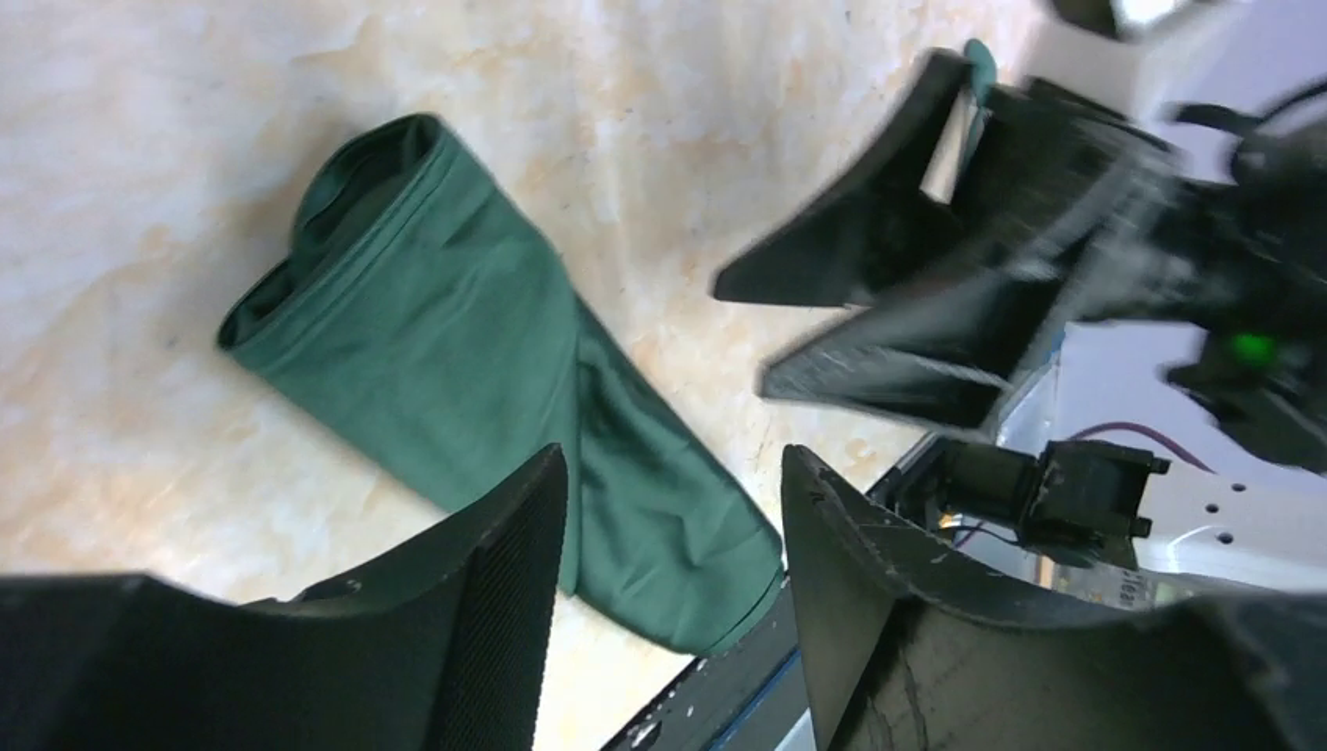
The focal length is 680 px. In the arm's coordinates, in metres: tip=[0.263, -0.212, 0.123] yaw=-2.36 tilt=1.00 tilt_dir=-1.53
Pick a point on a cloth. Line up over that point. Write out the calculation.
Cloth: at (417, 327)
Spot straight below the gripper: (447, 391)
Error right in the picture: about -0.011 m
Error up in the picture: about 0.022 m
Picture right, in the arm's axes = (cos(yaw), sin(yaw)) = (cos(-2.36), sin(-2.36)) = (-0.710, -0.704)
Picture up, in the arm's axes = (-sin(yaw), cos(yaw)) = (0.704, -0.710)
Move = error right * picture right + error up * picture up = -0.011 * (-0.710, -0.704) + 0.022 * (0.704, -0.710) = (0.023, -0.008) m
New position = tip + move = (0.263, -0.212) + (0.023, -0.008) = (0.286, -0.220) m
Length of the move = sqrt(0.023^2 + (-0.008)^2) = 0.024 m
Lined up before moving (within 0.02 m)? 0.024 >= 0.02, so no
